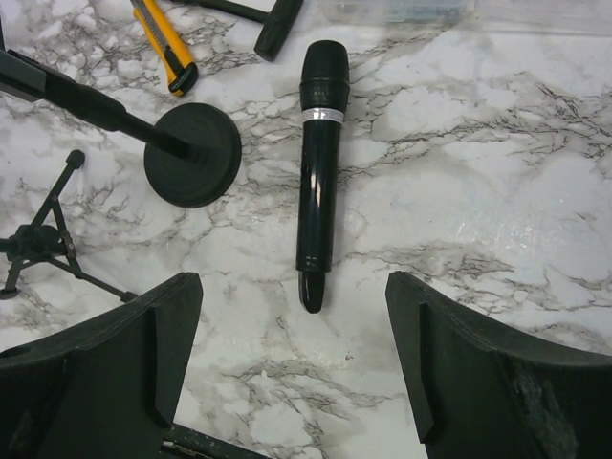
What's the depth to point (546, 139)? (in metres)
About 0.302 metres.
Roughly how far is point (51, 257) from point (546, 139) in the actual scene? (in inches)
My estimate is 18.6 inches.
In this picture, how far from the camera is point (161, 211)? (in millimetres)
402 millimetres, roughly.
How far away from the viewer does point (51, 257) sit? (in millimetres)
It's roughly 377 millimetres from the lens.
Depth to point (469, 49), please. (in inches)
12.8 inches or so.
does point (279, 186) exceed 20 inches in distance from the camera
No.
